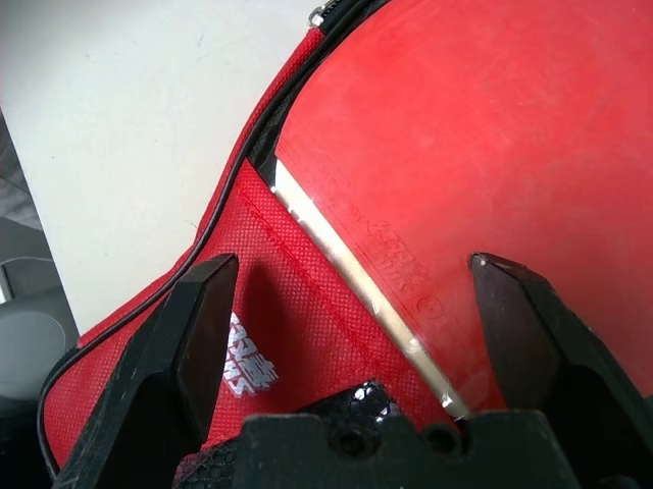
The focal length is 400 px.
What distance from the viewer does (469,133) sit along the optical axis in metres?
0.130

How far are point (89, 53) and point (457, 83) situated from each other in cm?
16.7

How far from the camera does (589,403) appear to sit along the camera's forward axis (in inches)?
2.89

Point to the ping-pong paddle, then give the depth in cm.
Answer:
[491, 142], 12.9 cm

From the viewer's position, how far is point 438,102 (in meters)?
0.134

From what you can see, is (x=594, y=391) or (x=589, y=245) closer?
(x=594, y=391)

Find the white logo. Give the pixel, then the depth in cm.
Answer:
(251, 362), 13.7 cm

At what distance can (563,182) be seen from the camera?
0.122 meters

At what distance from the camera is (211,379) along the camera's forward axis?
96mm

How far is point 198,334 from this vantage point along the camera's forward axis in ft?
0.288

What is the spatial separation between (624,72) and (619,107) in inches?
0.44

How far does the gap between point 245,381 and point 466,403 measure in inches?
2.82

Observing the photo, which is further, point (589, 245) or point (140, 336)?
point (589, 245)

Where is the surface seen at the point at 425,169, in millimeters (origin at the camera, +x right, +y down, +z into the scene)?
(34, -24, 131)

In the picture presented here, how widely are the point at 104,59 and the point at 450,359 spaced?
0.638 ft

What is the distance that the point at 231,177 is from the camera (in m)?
0.147

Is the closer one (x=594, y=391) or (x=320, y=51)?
(x=594, y=391)

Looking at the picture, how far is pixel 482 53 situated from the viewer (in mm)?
133

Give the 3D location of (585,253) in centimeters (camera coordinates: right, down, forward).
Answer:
(7.8, 0.3, 11.7)
